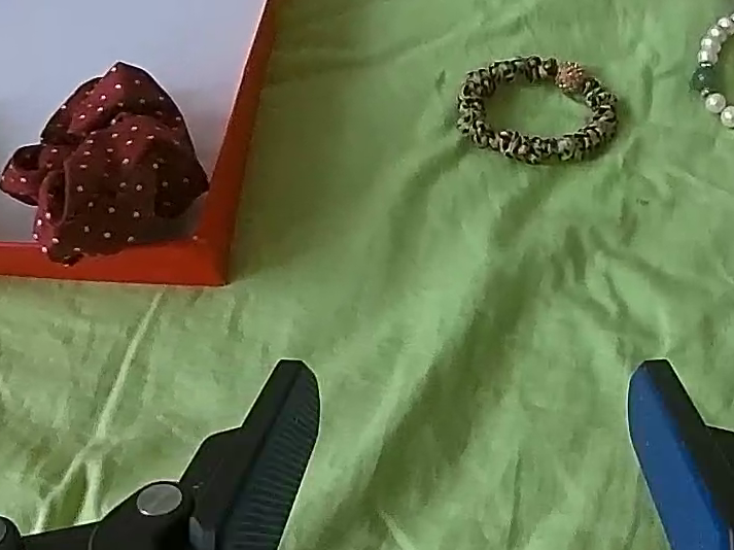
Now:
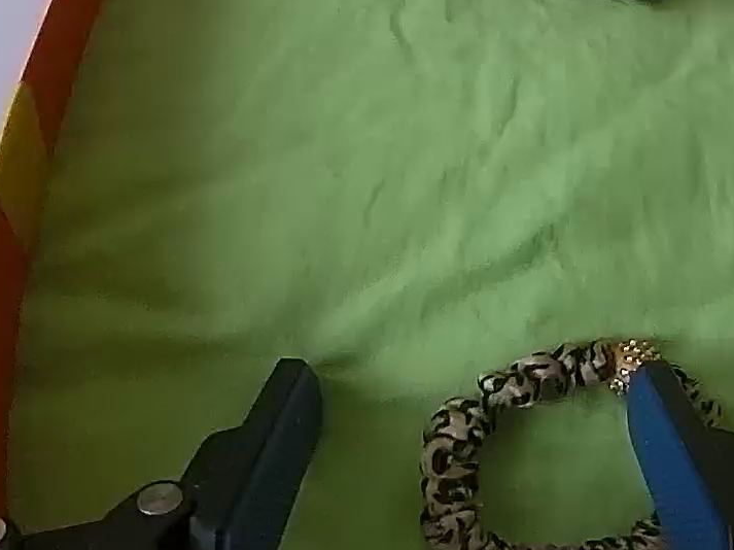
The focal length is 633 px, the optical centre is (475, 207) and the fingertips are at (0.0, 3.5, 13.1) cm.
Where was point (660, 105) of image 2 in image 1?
out of view
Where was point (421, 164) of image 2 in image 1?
out of view
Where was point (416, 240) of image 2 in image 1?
[460, 21]
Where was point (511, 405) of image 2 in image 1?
[503, 75]
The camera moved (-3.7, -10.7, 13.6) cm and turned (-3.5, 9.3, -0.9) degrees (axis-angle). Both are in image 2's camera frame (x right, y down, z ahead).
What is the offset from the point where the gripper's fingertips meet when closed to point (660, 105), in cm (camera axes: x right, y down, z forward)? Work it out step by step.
In image 1: out of view, so can't triangulate
Depth by eye: about 16.2 cm
Right of the camera: about 4.9 cm
Down from the camera: about -2.7 cm
Offset = (right, down, depth) - fingertips = (4.9, -2.7, 16.2) - (0.0, 3.5, 13.1) = (4.9, -6.2, 3.1) cm
If I closed now, would that point be between the fingertips? no
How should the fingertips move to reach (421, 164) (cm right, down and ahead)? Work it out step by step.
In image 1: out of view, so can't triangulate
Depth by eye: about 14.1 cm
Right of the camera = (x - centre x) * depth / focal length = (421 - 475) * 14.1 / 633 = -1.2 cm
Down from the camera = (y - centre y) * depth / focal length = (164 - 207) * 14.1 / 633 = -1.0 cm
Offset = (right, down, depth) - fingertips = (-1.2, -1.0, 14.1) - (0.0, 3.5, 13.1) = (-1.2, -4.5, 1.0) cm
If I closed now, would that point be between the fingertips? no
